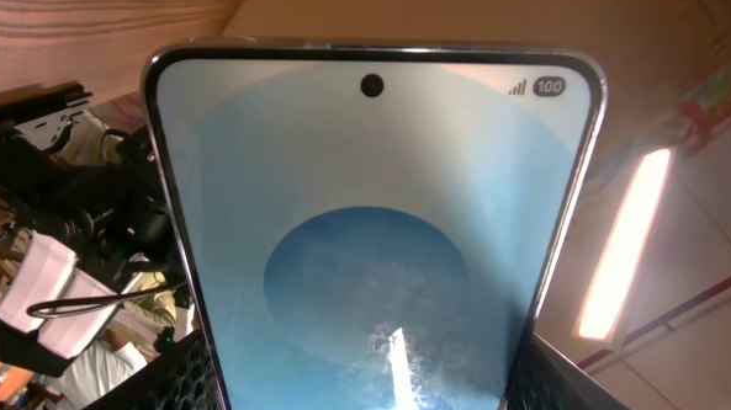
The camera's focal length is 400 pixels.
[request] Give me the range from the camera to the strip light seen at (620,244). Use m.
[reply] Approx. 1.851 m.
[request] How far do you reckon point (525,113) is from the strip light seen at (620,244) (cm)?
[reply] Approx. 213.9 cm.
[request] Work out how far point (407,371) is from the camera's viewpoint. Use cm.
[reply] Approx. 9.1 cm.
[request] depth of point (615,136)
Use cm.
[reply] Approx. 86.7 cm.
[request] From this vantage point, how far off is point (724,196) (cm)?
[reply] Approx. 196.7 cm.
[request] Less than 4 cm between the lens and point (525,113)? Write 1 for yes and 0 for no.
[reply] 0
